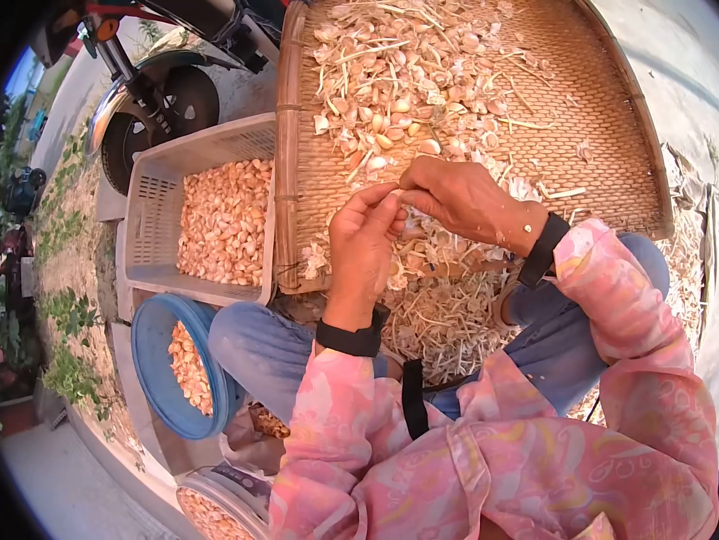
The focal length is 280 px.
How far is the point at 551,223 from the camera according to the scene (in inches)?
8.25

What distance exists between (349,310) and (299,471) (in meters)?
0.177

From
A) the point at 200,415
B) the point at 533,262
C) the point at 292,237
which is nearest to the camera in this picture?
the point at 533,262

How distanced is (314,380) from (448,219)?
0.682 feet

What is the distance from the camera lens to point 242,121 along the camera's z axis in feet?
1.512

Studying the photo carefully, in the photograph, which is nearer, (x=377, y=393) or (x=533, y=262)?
(x=533, y=262)

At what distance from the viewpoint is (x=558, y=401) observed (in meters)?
0.257

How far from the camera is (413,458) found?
0.225 metres

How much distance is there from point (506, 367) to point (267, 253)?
0.404m

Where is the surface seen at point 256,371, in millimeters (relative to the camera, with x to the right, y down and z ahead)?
(-155, 148, 372)

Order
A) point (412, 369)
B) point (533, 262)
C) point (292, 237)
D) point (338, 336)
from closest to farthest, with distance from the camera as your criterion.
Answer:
point (533, 262) → point (338, 336) → point (292, 237) → point (412, 369)

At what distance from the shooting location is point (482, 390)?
0.293 m

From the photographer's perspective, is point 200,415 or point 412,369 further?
point 200,415

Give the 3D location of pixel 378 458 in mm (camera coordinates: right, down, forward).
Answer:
(19, 252, 307)

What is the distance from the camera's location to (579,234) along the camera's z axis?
7.76 inches

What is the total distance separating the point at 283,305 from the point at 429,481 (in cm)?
64.6

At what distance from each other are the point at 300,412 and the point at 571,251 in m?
0.320

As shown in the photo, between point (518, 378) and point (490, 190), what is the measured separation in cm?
24.3

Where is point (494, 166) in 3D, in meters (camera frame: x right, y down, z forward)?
(0.188, -0.149, 0.338)

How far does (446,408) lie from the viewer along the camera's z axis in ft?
1.040

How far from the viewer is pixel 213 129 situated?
18.74 inches

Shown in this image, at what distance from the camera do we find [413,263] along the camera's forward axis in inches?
15.14
